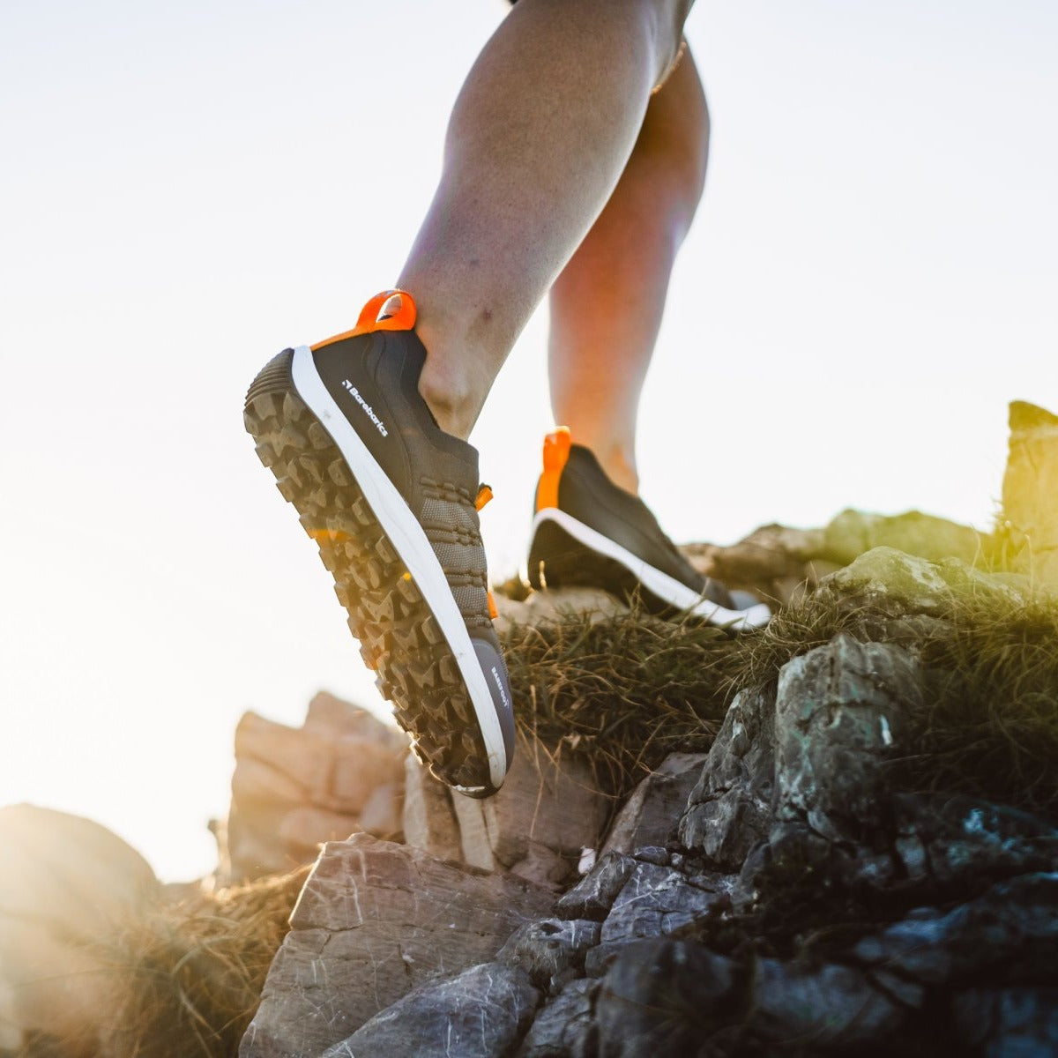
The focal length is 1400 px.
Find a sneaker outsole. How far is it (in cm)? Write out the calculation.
Location: (370, 581)
Endpoints: (263, 368), (481, 793)
Size in the image = √((481 − 263)² + (793 − 368)²) = 478 px
True size ≈ 25.2 cm
Distance = focal length × true size / size in the image = 1400 × 25.2 / 478 = 73.8 cm
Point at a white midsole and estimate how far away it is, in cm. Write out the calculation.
Location: (409, 551)
Endpoints: (301, 348), (504, 773)
Size in the image = √((504 − 301)² + (773 − 348)²) = 471 px
True size ≈ 24.6 cm
Distance = focal length × true size / size in the image = 1400 × 24.6 / 471 = 73.1 cm
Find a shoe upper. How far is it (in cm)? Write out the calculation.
Location: (421, 473)
Endpoints: (361, 333), (510, 756)
Size in the image = √((510 − 361)² + (756 − 333)²) = 448 px
True size ≈ 23.8 cm
Distance = focal length × true size / size in the image = 1400 × 23.8 / 448 = 74.4 cm
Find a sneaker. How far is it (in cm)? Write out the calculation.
Location: (393, 532)
Endpoints: (326, 342), (487, 794)
Size in the image = √((487 − 326)² + (794 − 342)²) = 480 px
True size ≈ 25.4 cm
Distance = focal length × true size / size in the image = 1400 × 25.4 / 480 = 74.1 cm
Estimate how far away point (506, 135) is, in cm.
74.7
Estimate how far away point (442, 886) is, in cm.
79.9
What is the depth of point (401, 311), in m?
0.746
